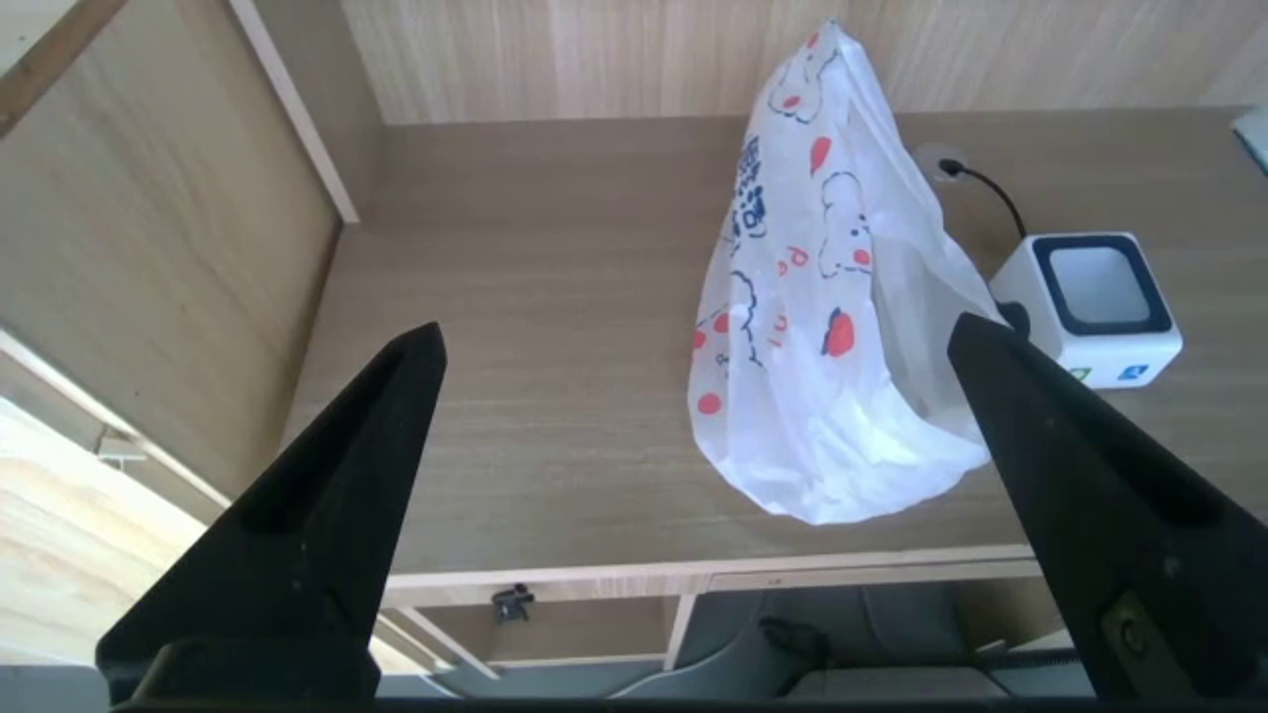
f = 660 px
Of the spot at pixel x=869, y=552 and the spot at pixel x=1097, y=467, the spot at pixel x=869, y=552 is lower.
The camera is 43.7 cm above the work surface.
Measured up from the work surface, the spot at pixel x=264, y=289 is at 4.8 cm.
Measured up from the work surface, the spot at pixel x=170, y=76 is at 19.8 cm.
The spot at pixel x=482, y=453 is 0.0 cm above the work surface.
